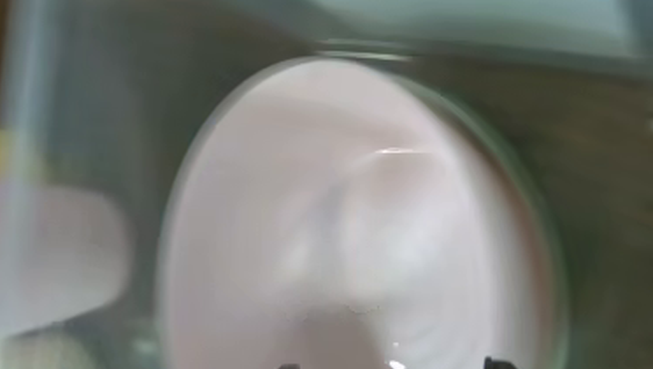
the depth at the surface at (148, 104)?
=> 18.4cm
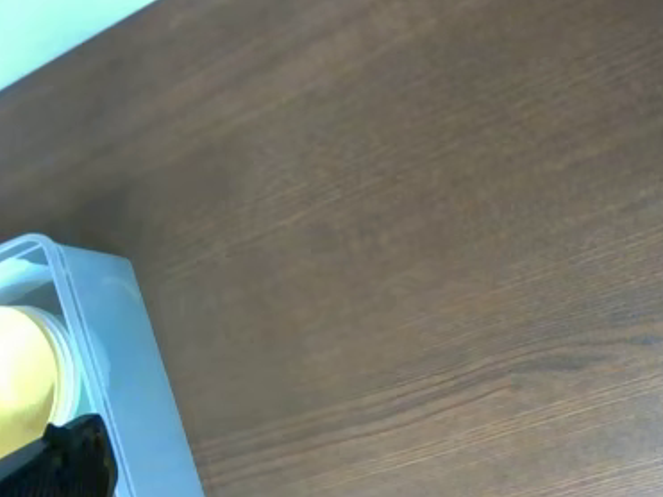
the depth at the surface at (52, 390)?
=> 46.9cm
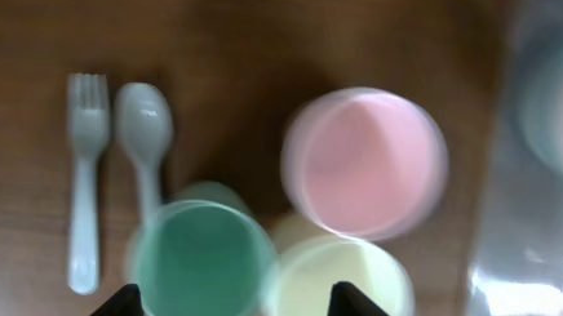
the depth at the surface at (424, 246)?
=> 32.6cm
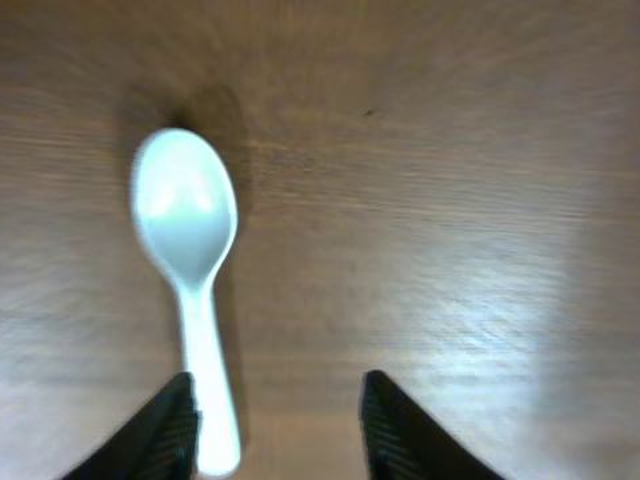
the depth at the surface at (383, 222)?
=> 16.8cm
